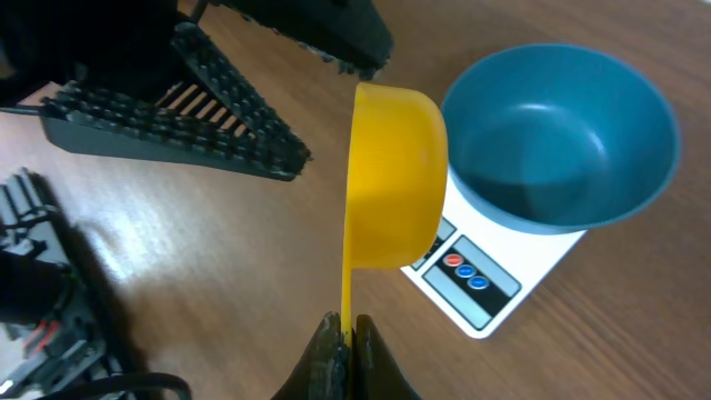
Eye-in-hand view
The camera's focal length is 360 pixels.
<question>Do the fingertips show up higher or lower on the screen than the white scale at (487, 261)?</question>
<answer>lower</answer>
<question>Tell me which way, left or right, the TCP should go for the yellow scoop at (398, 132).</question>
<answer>right</answer>
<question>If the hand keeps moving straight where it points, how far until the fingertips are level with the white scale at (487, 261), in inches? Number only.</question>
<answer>8</answer>
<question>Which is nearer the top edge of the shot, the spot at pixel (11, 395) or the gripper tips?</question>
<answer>the gripper tips</answer>
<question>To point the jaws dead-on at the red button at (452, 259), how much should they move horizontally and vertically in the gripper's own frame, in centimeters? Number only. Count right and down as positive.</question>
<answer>[+9, +12]</answer>
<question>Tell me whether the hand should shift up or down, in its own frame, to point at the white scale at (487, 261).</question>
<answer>down</answer>
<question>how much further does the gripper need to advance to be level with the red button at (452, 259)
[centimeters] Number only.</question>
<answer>21</answer>
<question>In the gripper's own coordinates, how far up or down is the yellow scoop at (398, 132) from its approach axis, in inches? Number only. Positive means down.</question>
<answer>-2</answer>
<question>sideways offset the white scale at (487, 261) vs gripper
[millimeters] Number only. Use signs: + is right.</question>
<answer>+120</answer>
